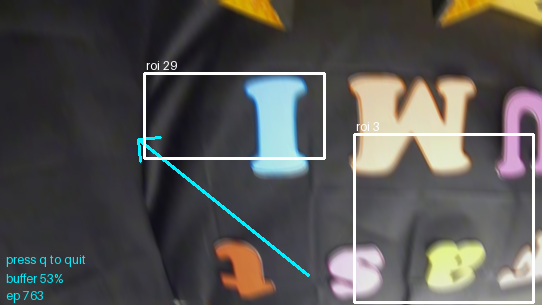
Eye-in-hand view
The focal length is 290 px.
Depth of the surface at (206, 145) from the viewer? 0.840 m.
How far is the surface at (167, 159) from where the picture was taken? 0.889 m.
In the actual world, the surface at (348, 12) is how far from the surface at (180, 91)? 0.565 m.
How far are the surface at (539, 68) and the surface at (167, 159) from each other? 1.264 m.
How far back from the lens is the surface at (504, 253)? 0.703 m.
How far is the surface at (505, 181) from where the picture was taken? 0.641 m.
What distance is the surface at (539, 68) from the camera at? 0.532 m.
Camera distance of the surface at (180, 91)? 0.835 m.
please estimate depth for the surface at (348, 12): 0.673 m.
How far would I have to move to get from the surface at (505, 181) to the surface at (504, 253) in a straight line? 0.359 m.
